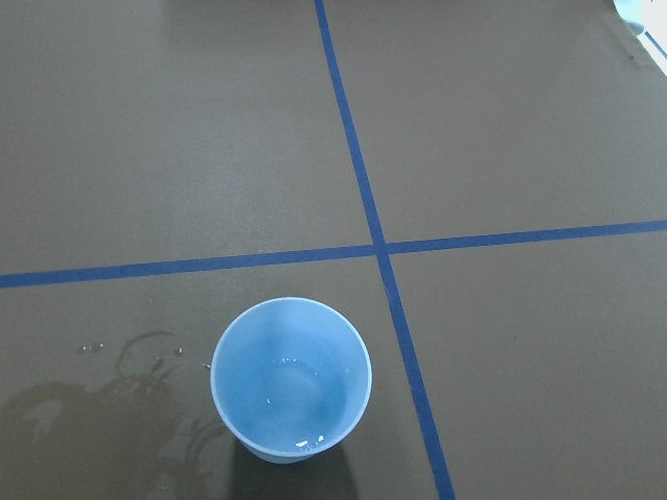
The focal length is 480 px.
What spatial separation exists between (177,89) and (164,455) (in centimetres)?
31.8

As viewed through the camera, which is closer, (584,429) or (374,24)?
(584,429)

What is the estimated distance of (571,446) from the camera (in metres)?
0.312

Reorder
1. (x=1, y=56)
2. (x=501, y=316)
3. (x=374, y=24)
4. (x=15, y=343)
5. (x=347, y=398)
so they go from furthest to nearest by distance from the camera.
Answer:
(x=374, y=24) > (x=1, y=56) > (x=501, y=316) > (x=15, y=343) > (x=347, y=398)

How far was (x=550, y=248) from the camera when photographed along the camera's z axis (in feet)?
1.311

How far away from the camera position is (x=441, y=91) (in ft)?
1.617

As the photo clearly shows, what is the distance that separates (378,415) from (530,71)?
423mm

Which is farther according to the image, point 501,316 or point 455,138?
point 455,138

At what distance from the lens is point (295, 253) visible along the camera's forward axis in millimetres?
363

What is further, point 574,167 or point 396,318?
point 574,167

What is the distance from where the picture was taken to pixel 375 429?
0.987 ft

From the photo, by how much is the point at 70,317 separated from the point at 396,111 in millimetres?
330

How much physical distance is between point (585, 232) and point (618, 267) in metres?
0.038

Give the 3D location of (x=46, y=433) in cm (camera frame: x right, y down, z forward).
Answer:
(-16.4, 10.6, 27.4)

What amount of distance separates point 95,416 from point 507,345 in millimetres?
274

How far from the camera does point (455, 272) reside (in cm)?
37.4

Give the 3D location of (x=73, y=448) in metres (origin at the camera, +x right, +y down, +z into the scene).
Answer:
(-0.148, 0.114, 0.272)

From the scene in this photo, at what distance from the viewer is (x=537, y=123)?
1.592 ft

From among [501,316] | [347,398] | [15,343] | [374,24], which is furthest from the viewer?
[374,24]

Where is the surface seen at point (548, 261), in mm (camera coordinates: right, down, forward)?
(175, 11, 392)

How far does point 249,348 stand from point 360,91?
0.308 metres

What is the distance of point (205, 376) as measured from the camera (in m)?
0.304

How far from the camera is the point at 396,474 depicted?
11.35 inches
